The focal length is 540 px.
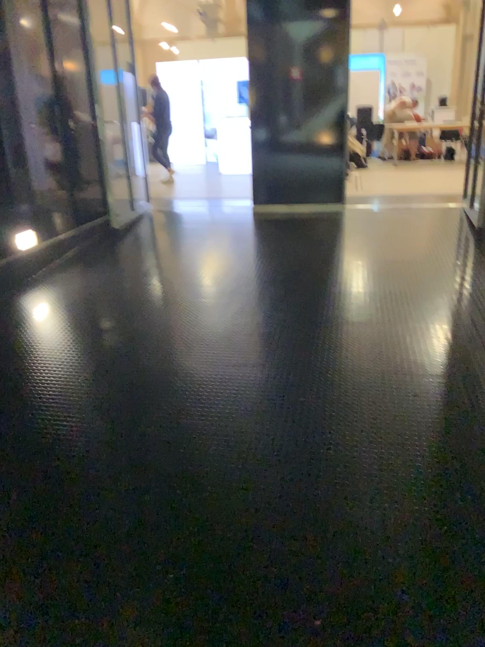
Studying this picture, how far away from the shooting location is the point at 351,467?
7.17 feet

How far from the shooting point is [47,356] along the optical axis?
3.22 metres

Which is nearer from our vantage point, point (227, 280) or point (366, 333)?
point (366, 333)

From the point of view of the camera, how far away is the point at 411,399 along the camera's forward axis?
102 inches

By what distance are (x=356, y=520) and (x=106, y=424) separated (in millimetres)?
1247

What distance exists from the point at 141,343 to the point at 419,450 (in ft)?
5.82

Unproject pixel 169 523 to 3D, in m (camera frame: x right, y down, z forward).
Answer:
(-0.27, 0.73, 1.96)

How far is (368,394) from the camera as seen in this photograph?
8.75 feet

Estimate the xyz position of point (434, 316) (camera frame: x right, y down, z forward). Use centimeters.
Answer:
(122, -4, 343)

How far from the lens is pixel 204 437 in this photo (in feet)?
7.92

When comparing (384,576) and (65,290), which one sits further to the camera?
(65,290)

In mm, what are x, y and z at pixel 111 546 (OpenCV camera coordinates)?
(-460, 780, 1872)

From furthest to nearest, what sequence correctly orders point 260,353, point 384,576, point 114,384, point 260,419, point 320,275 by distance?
point 320,275, point 260,353, point 114,384, point 260,419, point 384,576

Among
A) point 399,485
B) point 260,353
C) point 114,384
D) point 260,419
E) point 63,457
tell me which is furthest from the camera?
point 260,353

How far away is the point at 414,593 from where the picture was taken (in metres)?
1.64

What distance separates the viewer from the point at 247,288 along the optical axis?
4062 mm

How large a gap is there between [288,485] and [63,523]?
0.85 metres

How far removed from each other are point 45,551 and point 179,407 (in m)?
0.95

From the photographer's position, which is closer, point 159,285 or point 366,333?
point 366,333

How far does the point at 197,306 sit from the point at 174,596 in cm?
235

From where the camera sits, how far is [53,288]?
438 cm

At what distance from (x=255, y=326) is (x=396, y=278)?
4.29ft

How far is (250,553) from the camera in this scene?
1807 mm
